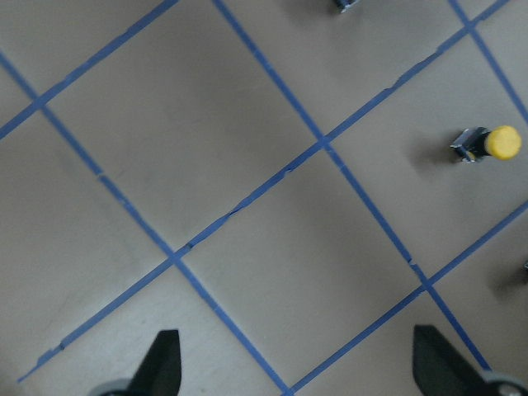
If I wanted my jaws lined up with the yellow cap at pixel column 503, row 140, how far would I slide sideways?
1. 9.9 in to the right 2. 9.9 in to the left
1. 9.9 in to the right
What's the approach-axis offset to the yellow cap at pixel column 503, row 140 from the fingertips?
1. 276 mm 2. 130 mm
1. 276 mm
